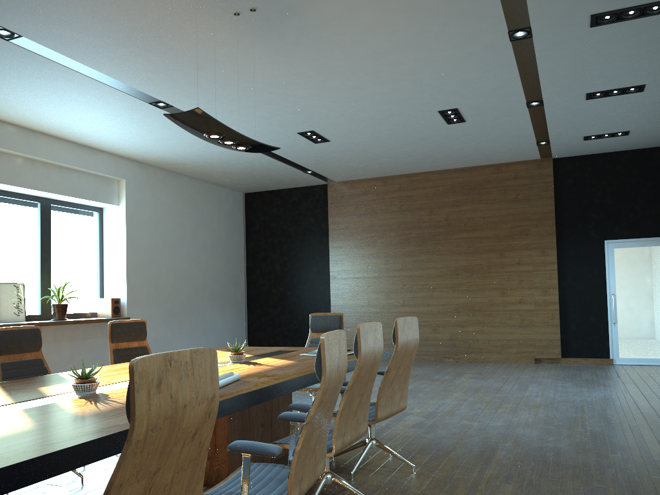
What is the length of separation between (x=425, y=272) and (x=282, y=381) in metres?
8.15

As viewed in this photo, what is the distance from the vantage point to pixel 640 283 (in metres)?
9.81

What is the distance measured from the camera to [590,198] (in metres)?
10.1

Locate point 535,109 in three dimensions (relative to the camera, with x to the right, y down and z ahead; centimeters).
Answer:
(275, -219, 763)

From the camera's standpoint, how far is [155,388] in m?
1.66

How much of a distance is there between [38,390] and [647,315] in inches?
379

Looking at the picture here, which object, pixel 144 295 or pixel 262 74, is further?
pixel 144 295

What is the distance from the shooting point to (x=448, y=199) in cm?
1102

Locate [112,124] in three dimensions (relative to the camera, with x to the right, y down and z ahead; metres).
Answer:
(-2.96, -2.03, 7.77)

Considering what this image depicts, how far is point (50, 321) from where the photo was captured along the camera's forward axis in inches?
314

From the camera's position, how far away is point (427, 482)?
3.90 meters

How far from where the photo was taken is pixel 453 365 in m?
10.3

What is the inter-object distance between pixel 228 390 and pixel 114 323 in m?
2.65

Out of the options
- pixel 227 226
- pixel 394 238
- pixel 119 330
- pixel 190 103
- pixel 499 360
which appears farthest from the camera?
pixel 227 226

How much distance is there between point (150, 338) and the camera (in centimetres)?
994

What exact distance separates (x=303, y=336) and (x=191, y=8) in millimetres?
8337

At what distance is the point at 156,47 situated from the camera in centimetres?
545

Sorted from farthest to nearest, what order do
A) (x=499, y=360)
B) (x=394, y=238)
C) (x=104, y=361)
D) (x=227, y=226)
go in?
(x=227, y=226), (x=394, y=238), (x=499, y=360), (x=104, y=361)

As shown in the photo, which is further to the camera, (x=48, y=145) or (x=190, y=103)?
(x=48, y=145)

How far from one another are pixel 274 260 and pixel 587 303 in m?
6.34

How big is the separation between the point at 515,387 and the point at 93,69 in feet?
21.1

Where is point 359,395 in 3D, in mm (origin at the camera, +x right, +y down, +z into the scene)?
(176, 729, 3425)

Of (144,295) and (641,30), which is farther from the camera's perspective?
(144,295)
